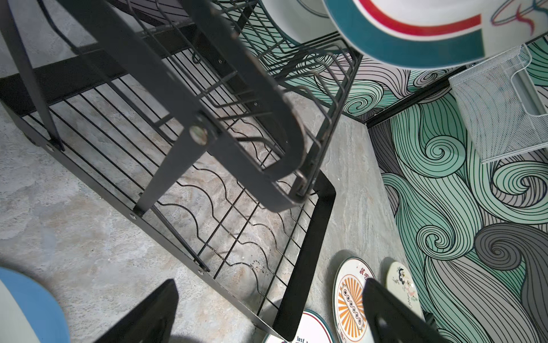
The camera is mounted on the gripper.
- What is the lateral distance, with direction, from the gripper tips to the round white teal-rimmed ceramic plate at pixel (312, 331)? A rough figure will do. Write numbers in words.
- Seventy-eight millimetres to the right.
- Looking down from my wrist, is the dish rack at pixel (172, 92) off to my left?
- Yes.
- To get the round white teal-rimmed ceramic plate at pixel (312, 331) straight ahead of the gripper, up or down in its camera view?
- Down.
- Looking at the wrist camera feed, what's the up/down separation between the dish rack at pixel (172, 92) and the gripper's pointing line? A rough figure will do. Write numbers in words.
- Eighty-one millimetres up.
